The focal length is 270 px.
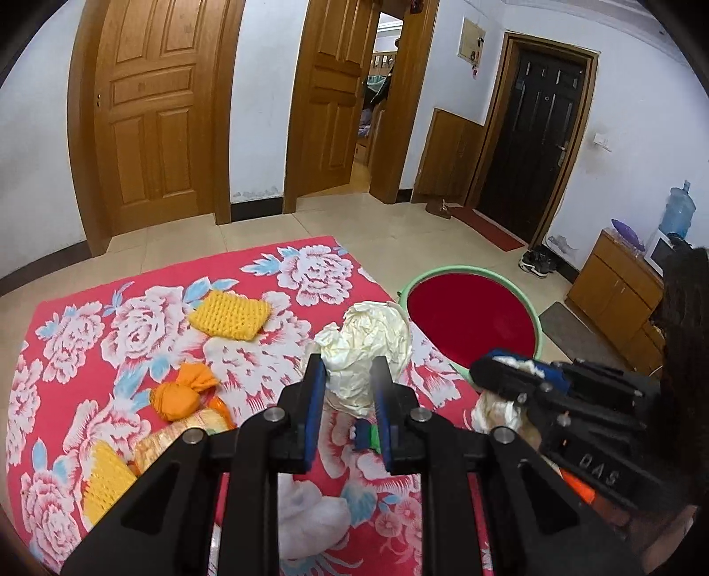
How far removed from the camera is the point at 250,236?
1458 mm

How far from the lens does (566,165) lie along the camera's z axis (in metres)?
1.522

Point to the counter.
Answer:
[89, 336]

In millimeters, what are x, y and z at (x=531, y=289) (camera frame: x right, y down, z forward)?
(1192, -21, 1515)

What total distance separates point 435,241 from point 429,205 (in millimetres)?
625

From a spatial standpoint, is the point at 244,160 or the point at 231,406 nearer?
the point at 231,406

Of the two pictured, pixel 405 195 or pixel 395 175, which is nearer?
pixel 395 175

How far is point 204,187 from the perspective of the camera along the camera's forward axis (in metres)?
1.473

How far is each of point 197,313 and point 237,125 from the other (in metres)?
1.411

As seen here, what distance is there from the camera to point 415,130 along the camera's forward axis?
1820mm

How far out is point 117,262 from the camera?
43.25 inches

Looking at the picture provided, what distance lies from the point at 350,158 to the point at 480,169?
4.219 ft

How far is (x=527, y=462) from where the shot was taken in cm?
5.2

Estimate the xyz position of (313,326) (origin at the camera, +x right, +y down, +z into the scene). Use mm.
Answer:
(-40, 37, 295)

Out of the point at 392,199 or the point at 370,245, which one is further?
the point at 392,199

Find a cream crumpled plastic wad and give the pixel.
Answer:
[367, 341]

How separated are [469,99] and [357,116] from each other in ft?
3.388

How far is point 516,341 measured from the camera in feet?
1.357

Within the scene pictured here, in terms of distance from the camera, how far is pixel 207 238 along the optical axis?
139.1 centimetres
